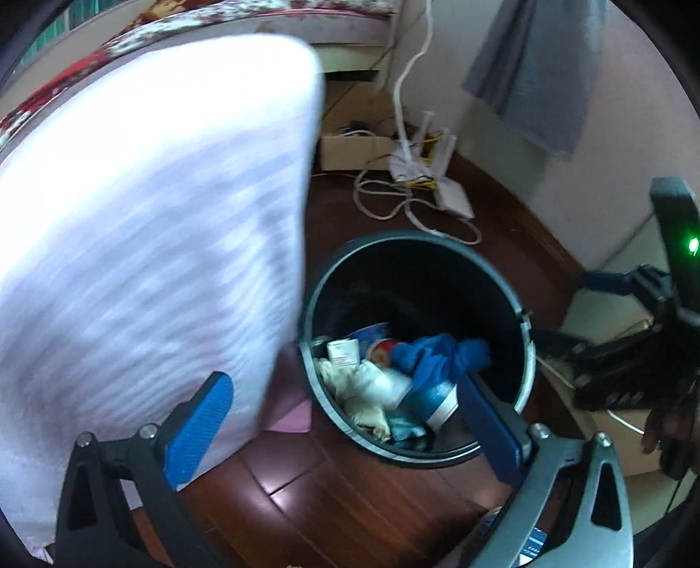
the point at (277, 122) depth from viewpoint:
61 mm.
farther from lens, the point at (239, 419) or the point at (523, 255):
The point at (523, 255).
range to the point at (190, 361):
109 mm.
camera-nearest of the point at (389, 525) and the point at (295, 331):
The point at (295, 331).
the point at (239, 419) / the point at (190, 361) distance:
153 mm.
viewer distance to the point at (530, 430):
65 mm.
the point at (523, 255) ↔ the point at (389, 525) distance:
737 mm.
